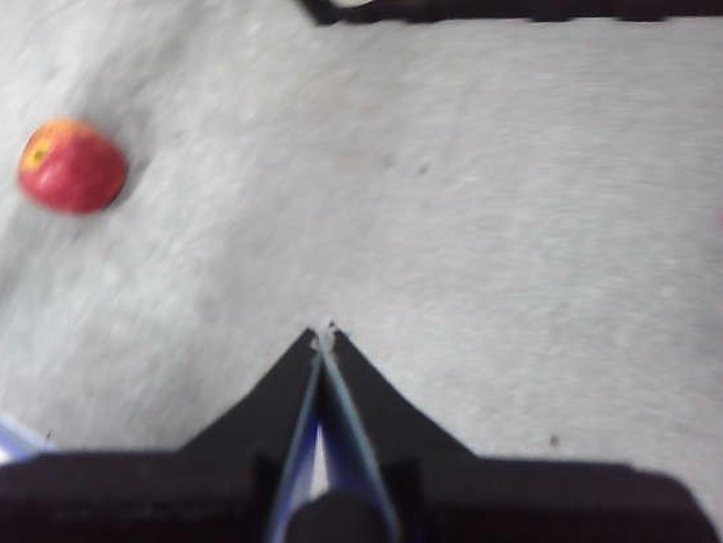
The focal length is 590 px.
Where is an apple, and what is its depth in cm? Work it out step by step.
Location: (73, 170)
Edges: (53, 206), (93, 128)
Apparent size = √((93 − 53)² + (206 − 128)²) = 88 px
Real size ≈ 6.7 cm
Distance = focal length × real size ÷ apparent size = 590 × 6.7 ÷ 88 = 44.9 cm
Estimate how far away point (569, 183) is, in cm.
32.1
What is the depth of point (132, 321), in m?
0.431
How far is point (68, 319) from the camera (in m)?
0.463
